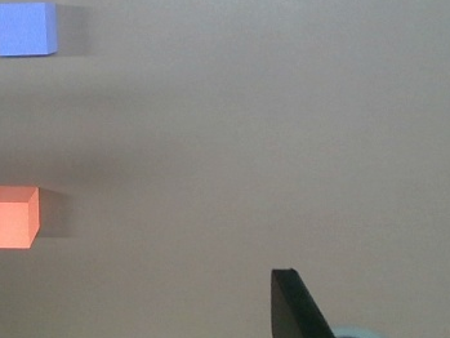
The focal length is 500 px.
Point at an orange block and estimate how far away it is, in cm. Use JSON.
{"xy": [7, 208], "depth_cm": 61.3}
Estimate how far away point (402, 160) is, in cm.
66.1
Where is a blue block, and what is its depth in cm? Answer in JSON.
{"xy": [23, 25], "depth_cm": 57.4}
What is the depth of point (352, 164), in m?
0.662
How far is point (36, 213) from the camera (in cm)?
65.5
